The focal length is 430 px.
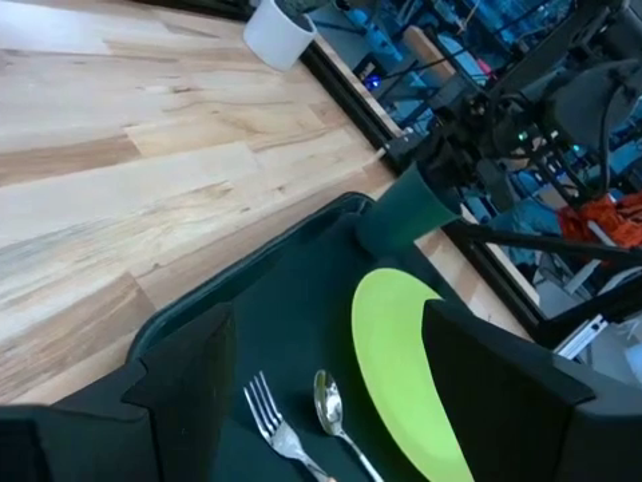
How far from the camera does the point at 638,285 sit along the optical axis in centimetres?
68.4

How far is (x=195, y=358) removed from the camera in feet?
0.240

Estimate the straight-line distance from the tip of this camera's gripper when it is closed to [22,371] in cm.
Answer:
21.0

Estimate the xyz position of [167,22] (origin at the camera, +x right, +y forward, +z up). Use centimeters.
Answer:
(-20.0, 55.1, 28.5)

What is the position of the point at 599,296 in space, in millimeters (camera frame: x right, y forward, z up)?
(445, 723, -89)

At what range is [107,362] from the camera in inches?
10.25

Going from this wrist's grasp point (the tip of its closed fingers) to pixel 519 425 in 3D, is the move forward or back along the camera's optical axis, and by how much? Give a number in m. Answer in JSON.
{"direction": "back", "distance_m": 0.039}

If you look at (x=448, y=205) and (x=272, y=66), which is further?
(x=272, y=66)

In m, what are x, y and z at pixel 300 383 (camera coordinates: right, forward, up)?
(-0.018, 0.356, -0.118)

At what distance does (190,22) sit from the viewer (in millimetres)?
593

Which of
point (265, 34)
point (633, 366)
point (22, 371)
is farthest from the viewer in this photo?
point (633, 366)

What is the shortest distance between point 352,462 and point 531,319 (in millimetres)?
550

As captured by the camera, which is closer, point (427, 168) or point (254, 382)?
point (254, 382)

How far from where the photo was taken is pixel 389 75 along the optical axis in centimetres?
186.7

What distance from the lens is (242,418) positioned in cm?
30.1

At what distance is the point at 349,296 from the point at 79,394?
418 millimetres

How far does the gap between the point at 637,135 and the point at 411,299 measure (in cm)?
251.9

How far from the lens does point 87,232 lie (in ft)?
0.990

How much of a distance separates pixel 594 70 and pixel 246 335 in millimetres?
383

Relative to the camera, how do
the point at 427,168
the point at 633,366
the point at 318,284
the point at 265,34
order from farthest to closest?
the point at 633,366 > the point at 265,34 > the point at 427,168 > the point at 318,284

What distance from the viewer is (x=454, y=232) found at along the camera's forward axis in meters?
0.771

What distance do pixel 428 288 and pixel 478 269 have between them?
25.3 cm

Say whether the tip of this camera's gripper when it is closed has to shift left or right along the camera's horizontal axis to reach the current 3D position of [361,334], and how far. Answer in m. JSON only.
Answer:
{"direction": "right", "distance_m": 0.037}

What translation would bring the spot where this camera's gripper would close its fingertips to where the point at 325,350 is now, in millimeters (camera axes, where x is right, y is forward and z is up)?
(2, 288, -80)

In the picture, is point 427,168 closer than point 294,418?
No

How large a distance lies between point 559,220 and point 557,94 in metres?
2.549

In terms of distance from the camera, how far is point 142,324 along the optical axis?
291 millimetres
